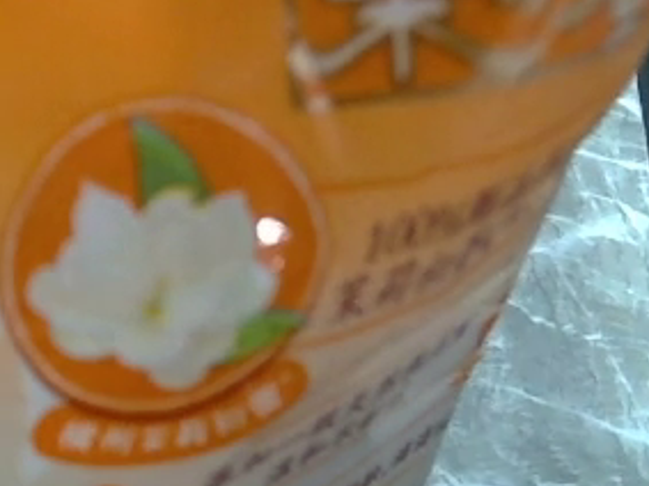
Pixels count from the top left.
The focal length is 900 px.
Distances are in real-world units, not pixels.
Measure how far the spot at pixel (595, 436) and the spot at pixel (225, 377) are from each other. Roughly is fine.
25 cm

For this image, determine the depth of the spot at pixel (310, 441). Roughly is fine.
6 cm

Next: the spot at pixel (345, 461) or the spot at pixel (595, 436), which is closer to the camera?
the spot at pixel (345, 461)

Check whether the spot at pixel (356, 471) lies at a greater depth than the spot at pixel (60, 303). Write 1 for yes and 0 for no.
1

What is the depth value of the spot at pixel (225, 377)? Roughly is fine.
5 cm

